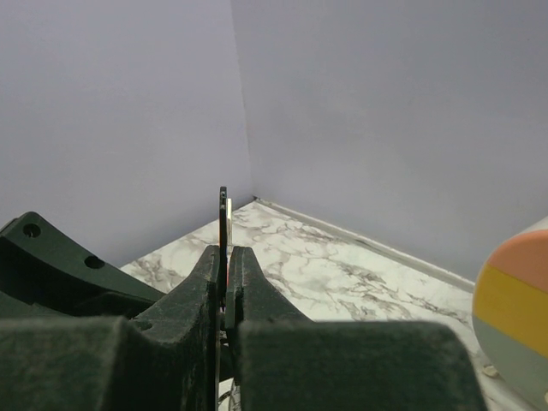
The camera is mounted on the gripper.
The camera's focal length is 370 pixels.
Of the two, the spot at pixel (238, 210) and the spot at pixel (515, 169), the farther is the spot at pixel (238, 210).
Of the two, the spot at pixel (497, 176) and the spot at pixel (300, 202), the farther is the spot at pixel (300, 202).
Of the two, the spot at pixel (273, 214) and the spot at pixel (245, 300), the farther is the spot at pixel (273, 214).
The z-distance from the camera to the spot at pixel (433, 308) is 64 cm.
